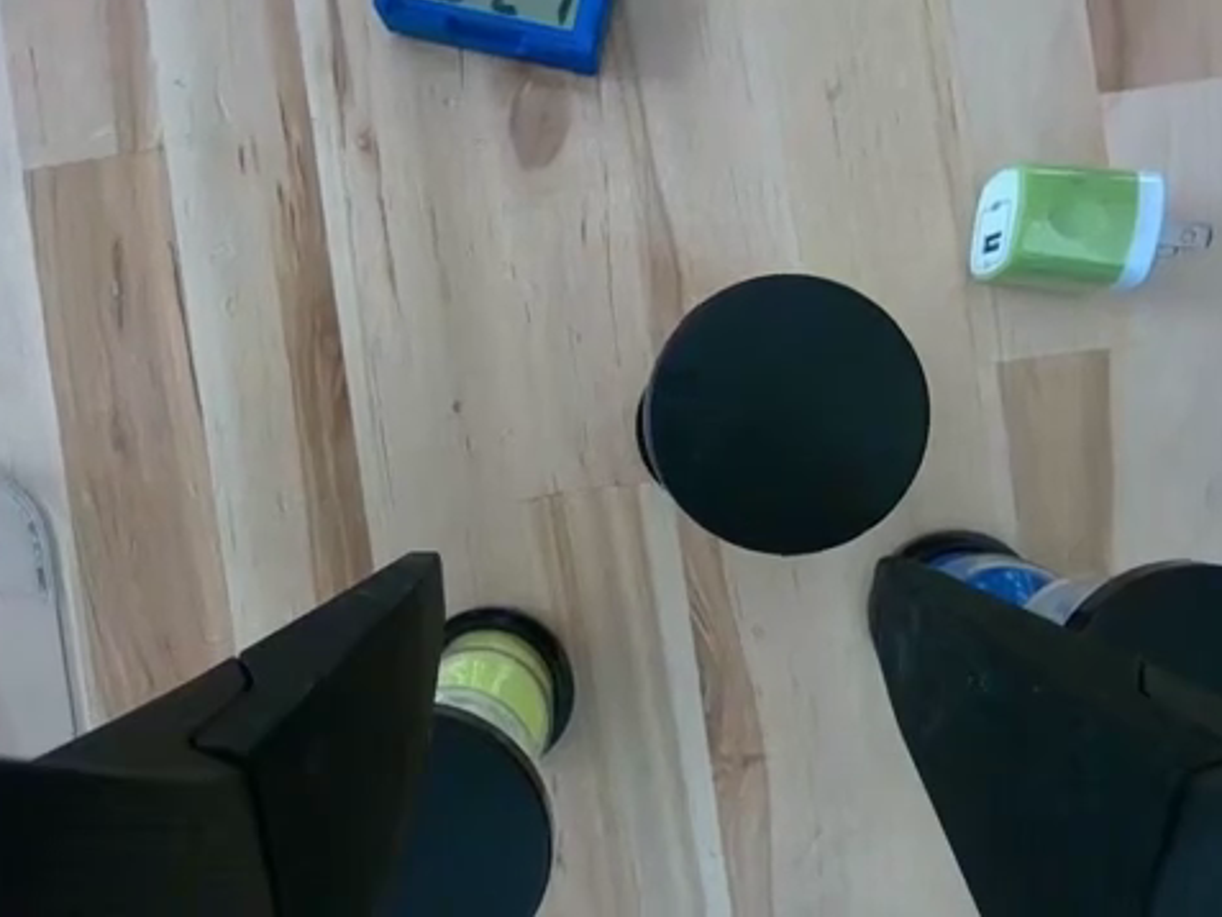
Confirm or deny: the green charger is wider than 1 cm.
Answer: Yes
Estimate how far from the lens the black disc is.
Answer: Approx. 13.6 cm
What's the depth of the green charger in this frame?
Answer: Approx. 20.3 cm
